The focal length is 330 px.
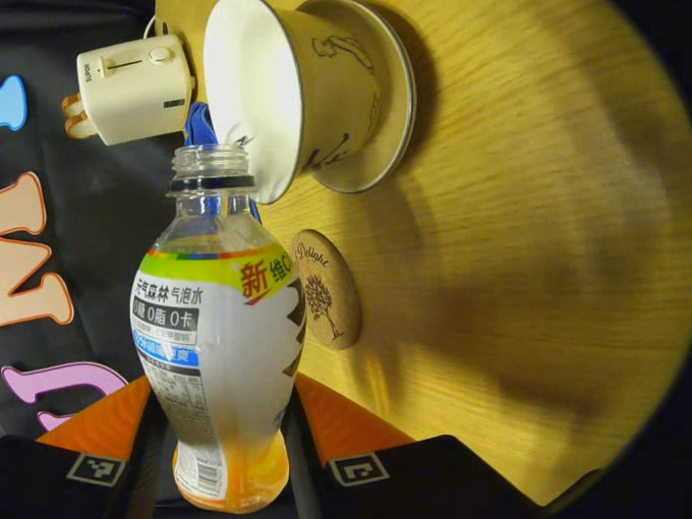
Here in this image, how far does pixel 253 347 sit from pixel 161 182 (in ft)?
2.104

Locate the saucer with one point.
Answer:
(385,111)

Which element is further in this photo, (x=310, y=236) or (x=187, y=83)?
(x=187, y=83)

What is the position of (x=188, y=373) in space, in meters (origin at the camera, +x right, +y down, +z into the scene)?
(-0.042, 0.039, 0.081)

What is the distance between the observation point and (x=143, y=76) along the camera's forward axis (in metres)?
0.311

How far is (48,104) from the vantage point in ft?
1.347

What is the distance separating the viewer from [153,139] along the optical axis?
0.559 meters

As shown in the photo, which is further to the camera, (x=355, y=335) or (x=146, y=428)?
(x=355, y=335)

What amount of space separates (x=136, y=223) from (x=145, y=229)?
2.3 cm

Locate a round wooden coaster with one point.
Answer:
(327, 289)

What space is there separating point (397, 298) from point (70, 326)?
646mm

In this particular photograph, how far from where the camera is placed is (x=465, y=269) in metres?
0.122

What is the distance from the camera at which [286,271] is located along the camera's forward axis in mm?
98

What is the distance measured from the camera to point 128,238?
0.537m

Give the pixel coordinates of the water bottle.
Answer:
[218, 336]

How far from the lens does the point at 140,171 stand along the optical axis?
553 millimetres

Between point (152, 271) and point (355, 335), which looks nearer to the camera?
point (152, 271)

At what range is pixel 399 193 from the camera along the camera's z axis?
13.8cm

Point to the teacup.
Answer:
[278, 91]

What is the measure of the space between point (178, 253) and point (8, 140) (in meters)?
0.754

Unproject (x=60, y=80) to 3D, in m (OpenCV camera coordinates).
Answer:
(-0.606, -0.486, 0.420)

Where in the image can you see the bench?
[542, 229]
